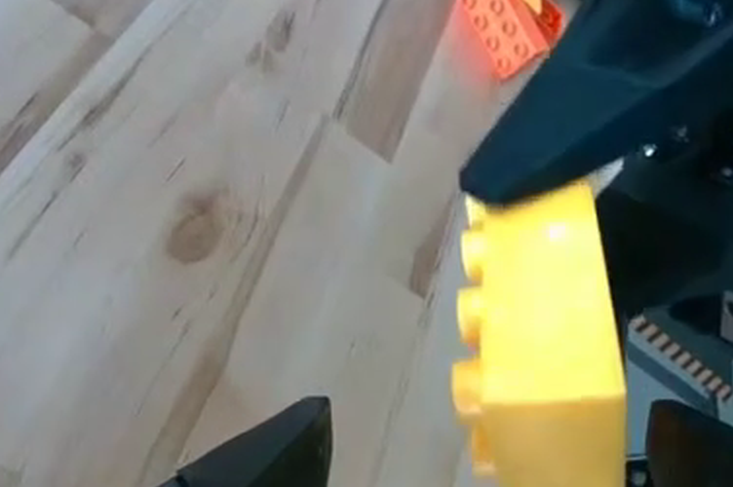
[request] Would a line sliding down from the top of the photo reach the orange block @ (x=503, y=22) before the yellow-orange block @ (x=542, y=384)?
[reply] Yes.
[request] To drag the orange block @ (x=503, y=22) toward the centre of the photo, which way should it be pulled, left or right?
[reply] Left.
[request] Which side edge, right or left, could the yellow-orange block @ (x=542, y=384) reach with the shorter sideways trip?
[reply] Right.
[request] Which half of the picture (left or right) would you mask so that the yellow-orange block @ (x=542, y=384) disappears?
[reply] Right.
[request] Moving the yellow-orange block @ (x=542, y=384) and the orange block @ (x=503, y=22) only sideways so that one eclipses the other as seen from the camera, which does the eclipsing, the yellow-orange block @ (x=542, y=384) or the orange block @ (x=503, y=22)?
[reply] The yellow-orange block.
